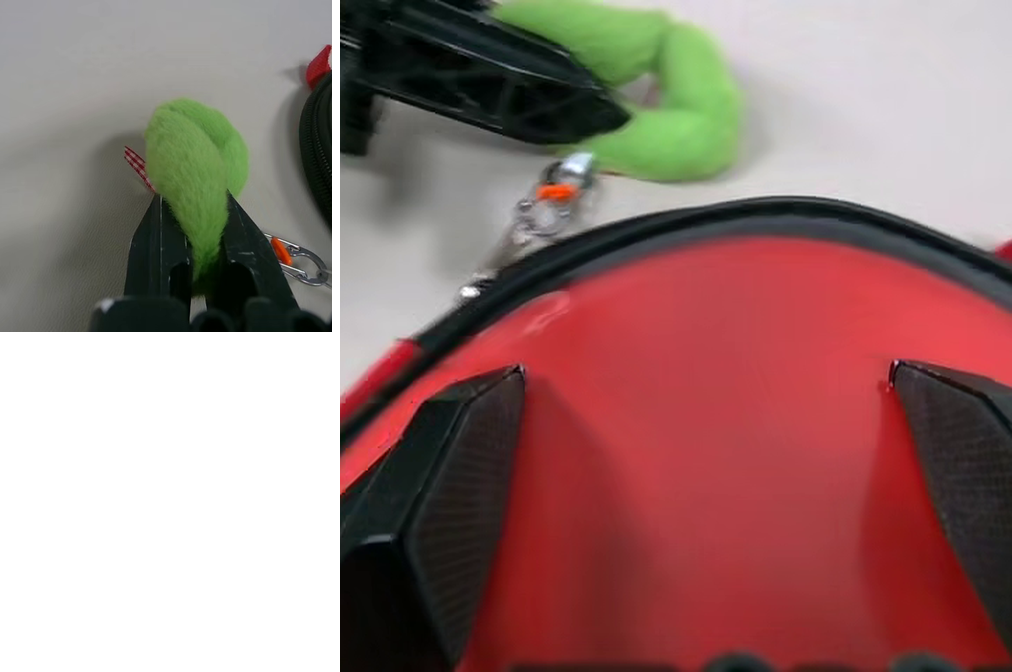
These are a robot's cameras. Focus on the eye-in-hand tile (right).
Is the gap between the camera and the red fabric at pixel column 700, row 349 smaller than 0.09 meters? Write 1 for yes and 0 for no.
0
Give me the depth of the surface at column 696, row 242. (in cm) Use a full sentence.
The camera is separated from the surface at column 696, row 242 by 13.3 centimeters.
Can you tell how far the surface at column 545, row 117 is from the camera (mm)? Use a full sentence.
The camera is separated from the surface at column 545, row 117 by 157 millimeters.
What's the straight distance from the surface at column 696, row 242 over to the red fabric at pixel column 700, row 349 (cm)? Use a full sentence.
The vector from the surface at column 696, row 242 to the red fabric at pixel column 700, row 349 has a length of 3.3 centimeters.
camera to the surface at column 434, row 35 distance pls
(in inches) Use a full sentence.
In camera coordinates, the surface at column 434, row 35 has a depth of 5.4 inches.
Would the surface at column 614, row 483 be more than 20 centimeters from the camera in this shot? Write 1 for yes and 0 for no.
0
